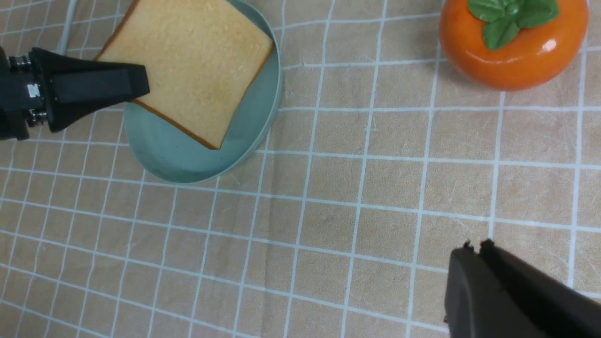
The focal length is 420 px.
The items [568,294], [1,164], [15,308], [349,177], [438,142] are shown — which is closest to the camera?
[568,294]

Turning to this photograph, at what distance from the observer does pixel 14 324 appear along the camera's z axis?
1.637 ft

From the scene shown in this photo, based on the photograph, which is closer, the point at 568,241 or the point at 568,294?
the point at 568,294

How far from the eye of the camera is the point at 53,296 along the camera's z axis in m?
0.477

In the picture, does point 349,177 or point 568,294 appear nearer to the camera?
point 568,294

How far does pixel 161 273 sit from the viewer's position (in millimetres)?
414

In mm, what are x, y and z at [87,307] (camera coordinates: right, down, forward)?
(-233, 138, 449)

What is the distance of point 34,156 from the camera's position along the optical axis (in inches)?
21.45

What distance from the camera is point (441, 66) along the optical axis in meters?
0.329

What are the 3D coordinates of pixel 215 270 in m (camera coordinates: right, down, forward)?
(-0.085, 0.085, 0.387)

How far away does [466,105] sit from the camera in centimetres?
31.5

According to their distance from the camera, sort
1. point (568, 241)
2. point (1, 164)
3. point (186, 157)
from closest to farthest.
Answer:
point (568, 241) < point (186, 157) < point (1, 164)

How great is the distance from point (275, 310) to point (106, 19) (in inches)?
16.36

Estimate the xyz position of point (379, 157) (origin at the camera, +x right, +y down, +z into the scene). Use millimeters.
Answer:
(55, -15, 337)

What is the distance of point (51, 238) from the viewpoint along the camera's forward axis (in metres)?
0.499

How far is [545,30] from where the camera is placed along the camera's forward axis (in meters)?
0.249

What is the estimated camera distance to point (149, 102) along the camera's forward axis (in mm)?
347

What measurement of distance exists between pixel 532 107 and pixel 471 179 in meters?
0.063

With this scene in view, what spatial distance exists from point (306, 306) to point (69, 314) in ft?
0.940

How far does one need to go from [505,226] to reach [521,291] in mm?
217

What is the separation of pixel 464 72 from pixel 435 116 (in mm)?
45

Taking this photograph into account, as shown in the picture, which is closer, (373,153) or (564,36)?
(564,36)

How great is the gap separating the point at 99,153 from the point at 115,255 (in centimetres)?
12.2
